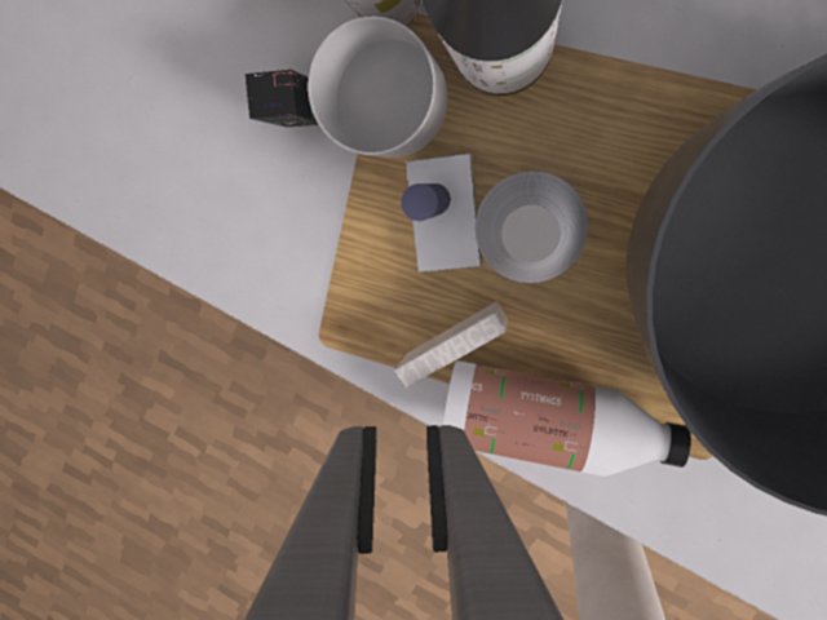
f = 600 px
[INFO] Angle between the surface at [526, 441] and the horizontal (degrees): 11
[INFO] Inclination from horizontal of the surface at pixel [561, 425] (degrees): 19
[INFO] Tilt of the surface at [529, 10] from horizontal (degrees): 64
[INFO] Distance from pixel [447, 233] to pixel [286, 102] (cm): 14
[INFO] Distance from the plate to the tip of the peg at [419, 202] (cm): 7
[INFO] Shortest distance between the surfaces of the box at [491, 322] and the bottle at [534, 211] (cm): 3
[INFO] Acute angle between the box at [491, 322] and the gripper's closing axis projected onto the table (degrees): 32
